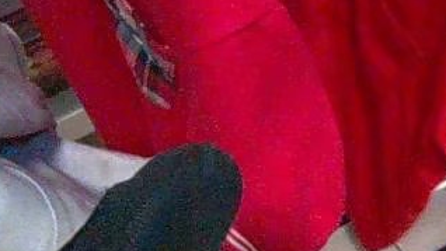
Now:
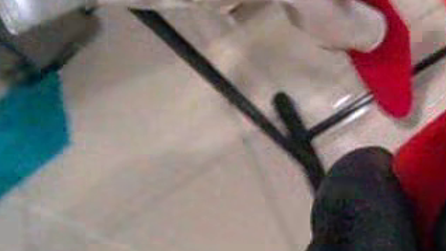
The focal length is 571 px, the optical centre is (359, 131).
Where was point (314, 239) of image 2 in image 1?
on the gripper
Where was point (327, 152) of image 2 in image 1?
out of view
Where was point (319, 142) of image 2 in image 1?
out of view
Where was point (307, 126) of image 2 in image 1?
out of view
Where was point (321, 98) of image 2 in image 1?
out of view
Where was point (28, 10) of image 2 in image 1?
out of view
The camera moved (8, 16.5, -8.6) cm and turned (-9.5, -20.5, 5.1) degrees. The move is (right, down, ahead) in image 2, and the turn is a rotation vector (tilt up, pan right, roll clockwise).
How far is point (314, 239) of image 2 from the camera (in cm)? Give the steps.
Same point in image 1: it moves with the camera, so can't triangulate
Depth by eye ~ 7.0 cm
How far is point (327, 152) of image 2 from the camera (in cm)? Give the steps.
Same point in image 1: out of view, so can't triangulate
Depth by eye ~ 100.3 cm
